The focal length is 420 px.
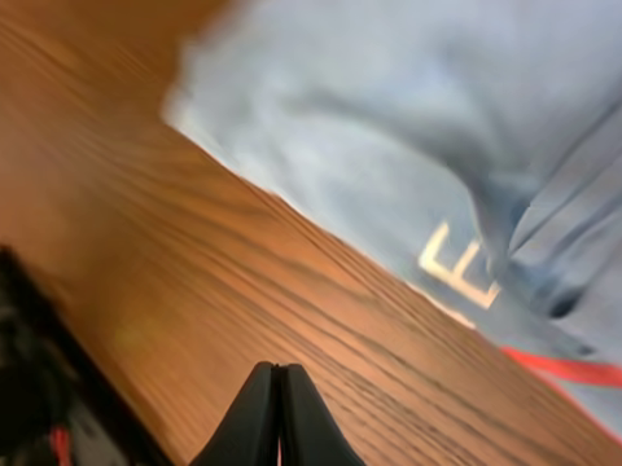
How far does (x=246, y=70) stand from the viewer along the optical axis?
22.2cm

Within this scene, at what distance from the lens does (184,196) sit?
25.6cm

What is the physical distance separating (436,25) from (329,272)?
4.73 inches

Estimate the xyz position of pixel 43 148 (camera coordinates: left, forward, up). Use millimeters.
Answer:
(219, 325, 69)

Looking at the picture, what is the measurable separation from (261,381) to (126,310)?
0.834 feet

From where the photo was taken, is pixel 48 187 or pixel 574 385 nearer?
pixel 574 385

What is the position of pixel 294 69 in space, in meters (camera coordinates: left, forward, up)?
(0.008, 0.209, 0.082)

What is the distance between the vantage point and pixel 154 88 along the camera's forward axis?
10.10 inches

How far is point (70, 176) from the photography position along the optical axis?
31.2cm

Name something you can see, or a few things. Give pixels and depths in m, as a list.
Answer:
- cloth (451, 117): 0.178 m
- red stroke (574, 369): 0.170 m

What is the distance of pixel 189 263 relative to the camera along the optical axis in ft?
0.860

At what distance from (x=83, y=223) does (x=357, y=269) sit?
0.225 m

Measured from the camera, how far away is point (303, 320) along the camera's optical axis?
0.744 feet

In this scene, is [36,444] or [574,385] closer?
[574,385]

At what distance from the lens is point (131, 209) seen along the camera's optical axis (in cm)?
28.2

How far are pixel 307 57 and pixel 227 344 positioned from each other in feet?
0.559

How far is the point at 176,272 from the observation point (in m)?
0.268

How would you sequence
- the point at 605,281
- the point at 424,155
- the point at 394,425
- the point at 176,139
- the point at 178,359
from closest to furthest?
the point at 605,281
the point at 424,155
the point at 394,425
the point at 176,139
the point at 178,359
